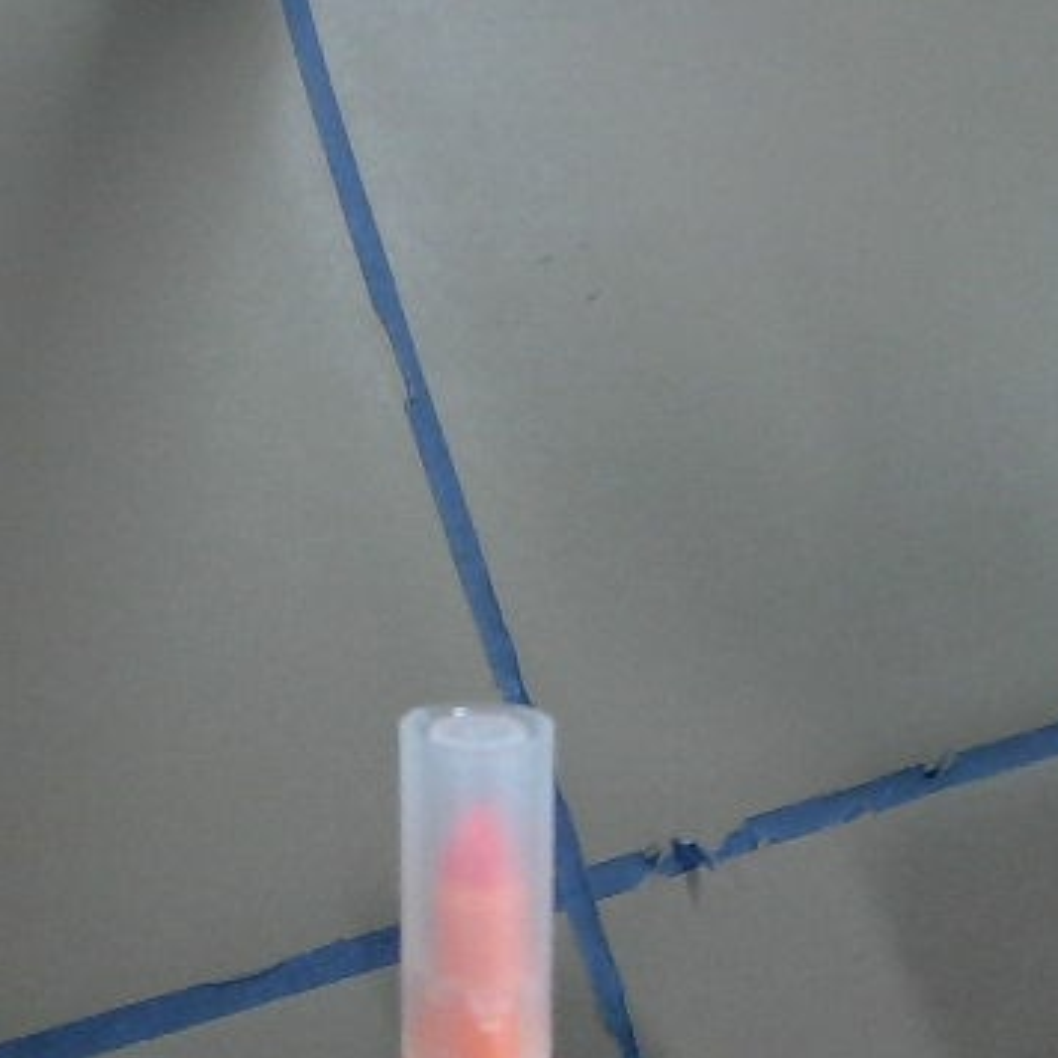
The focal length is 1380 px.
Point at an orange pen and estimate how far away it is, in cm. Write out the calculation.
Pixel: (474, 762)
Edge pixels: (402, 930), (548, 930)
Size in pixels = 548 - 402 = 146 px
Physical size ≈ 1.5 cm
Depth = focal length · physical size / size in pixels = 1380 · 1.5 / 146 = 14.2 cm
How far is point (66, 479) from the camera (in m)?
0.43
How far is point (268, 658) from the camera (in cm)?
41.9
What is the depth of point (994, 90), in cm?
56.6
